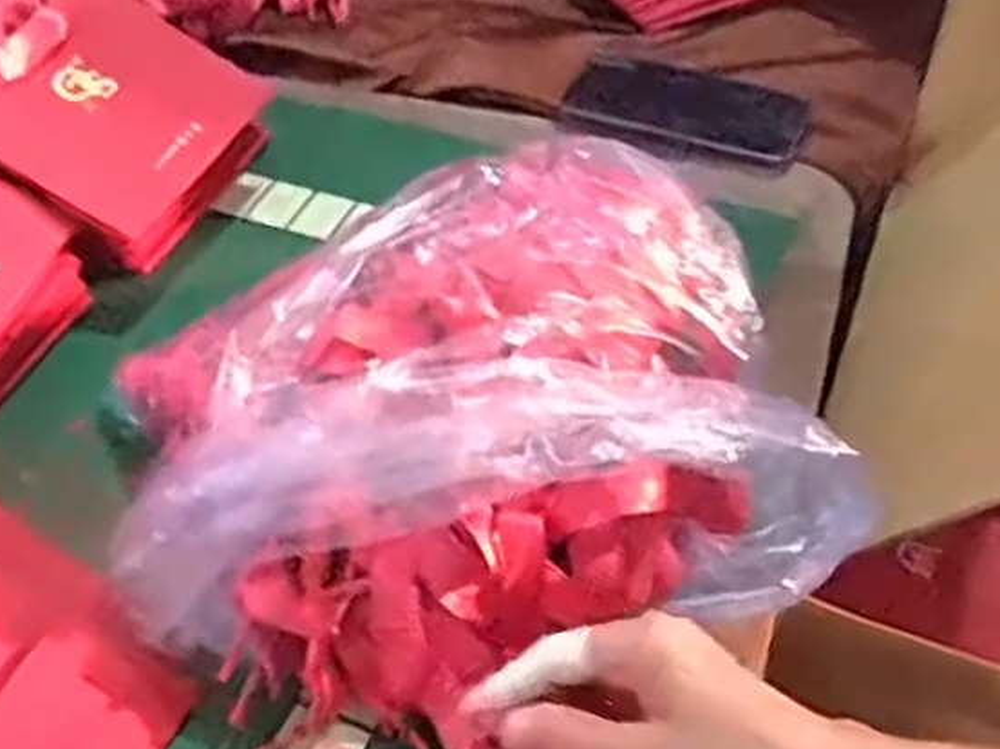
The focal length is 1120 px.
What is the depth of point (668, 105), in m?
0.75
